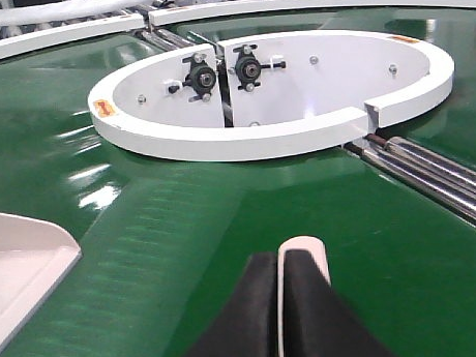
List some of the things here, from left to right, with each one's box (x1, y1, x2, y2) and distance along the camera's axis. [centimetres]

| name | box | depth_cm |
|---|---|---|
| black plastic part | [182, 55, 217, 101] | 109.2 |
| black plastic part | [233, 44, 263, 90] | 114.9 |

